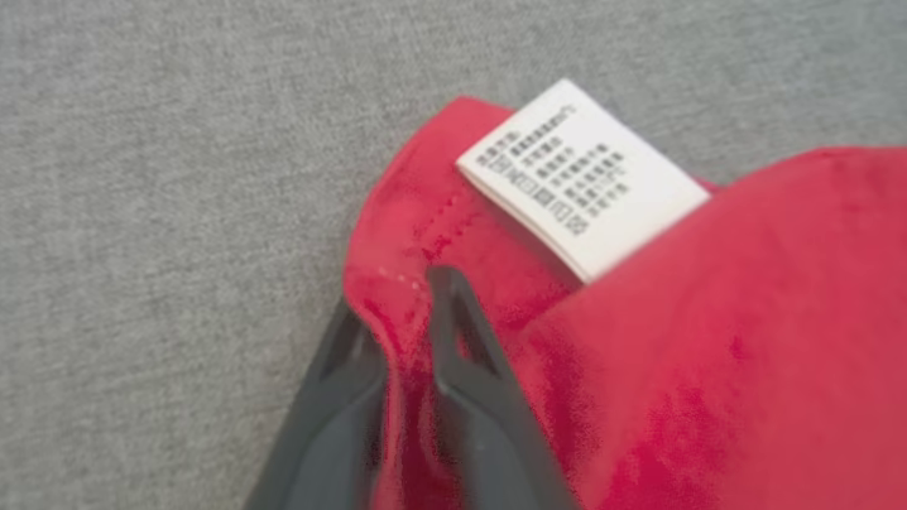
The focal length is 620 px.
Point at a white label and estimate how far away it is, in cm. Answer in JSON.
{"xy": [580, 178], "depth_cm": 10.4}
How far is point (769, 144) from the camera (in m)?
0.12
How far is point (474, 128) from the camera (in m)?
0.11
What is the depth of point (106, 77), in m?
0.11
